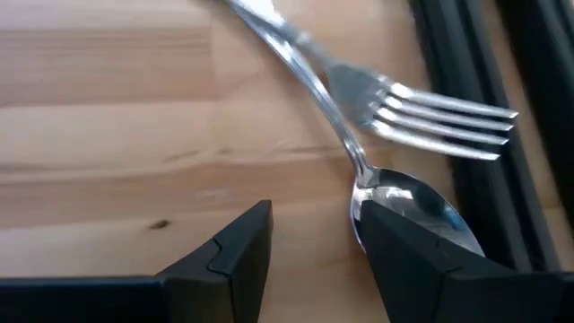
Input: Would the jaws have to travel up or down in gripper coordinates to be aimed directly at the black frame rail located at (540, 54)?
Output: Up
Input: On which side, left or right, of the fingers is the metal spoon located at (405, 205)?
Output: Right
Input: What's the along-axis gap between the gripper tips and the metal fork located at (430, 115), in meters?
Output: Approximately 0.022 meters
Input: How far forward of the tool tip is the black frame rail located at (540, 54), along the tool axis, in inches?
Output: Approximately 1.8 inches
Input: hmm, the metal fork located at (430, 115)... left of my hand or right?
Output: Right
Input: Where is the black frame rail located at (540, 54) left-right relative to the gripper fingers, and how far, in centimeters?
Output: 10.3 centimeters to the right
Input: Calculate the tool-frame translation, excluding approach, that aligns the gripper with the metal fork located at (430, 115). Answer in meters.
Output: 0.046 meters to the right, then 0.032 meters up
